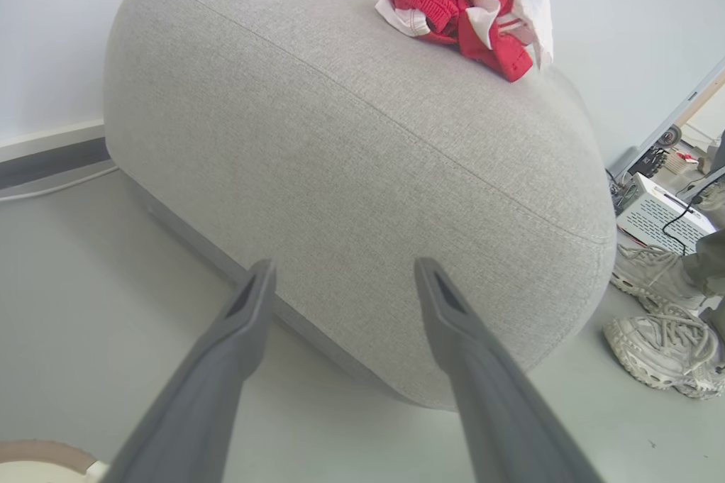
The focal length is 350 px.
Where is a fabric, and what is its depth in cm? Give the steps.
Position in the image: (479, 10)
Edge pixels: (393, 26), (551, 26)
Size in the image = 551 − 393 = 158 px
Physical size ≈ 15.9 cm
Distance from the camera = focal length × physical size / size in the image = 350 × 15.9 / 158 = 35.2 cm
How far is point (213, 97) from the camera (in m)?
0.31
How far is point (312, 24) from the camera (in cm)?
31.4
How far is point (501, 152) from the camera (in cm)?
27.7
